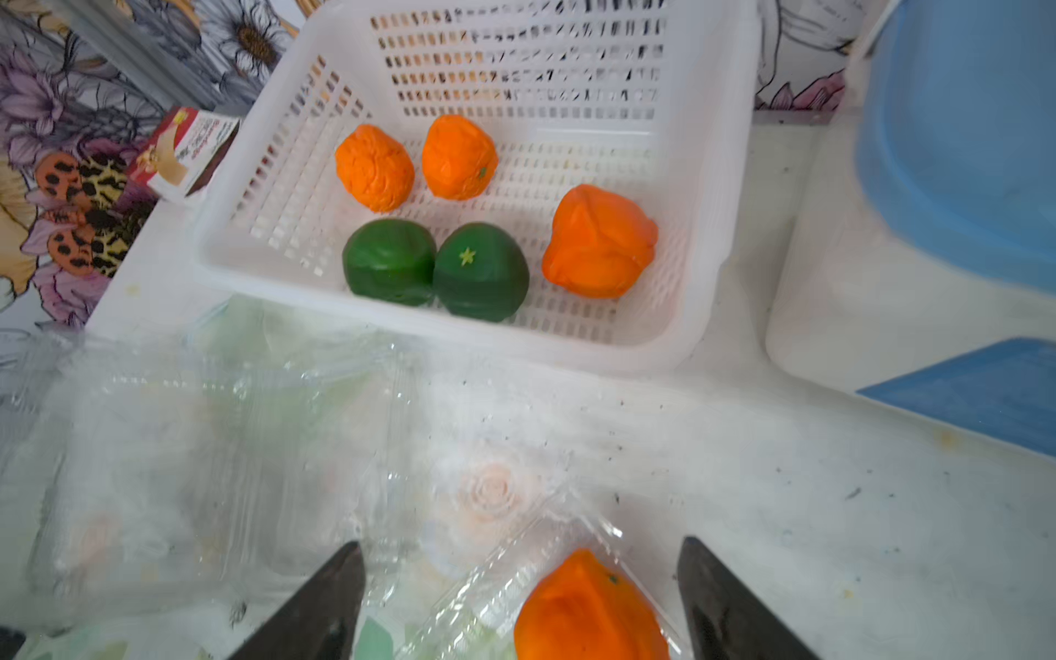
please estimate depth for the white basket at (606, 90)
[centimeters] 31.6 cm
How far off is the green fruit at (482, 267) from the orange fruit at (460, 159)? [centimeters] 11.1 cm
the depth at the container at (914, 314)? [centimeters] 13.2 cm
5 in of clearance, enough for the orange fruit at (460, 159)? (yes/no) yes
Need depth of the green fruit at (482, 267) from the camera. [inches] 10.0 in
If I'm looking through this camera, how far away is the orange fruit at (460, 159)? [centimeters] 30.8 cm
